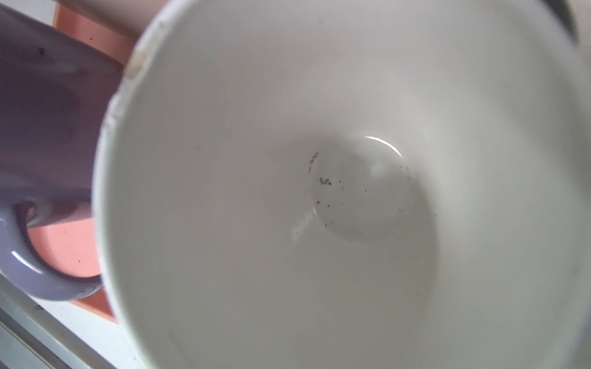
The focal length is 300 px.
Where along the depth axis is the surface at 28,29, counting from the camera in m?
0.127 metres.
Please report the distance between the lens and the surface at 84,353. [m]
0.215 metres.
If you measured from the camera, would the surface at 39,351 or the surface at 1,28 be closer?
The surface at 1,28.
